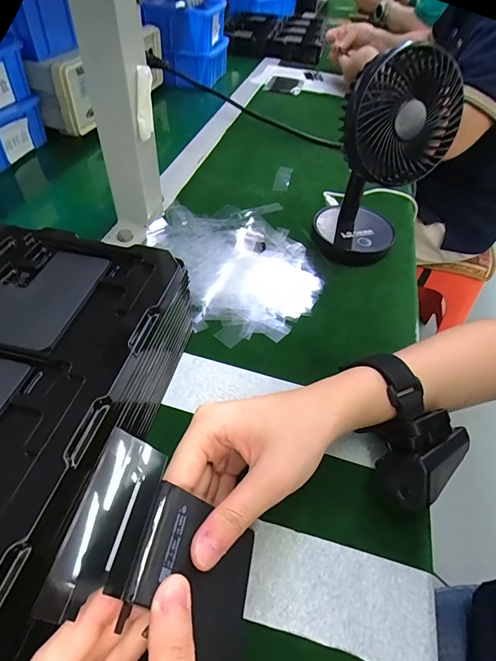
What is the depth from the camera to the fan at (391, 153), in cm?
37.3
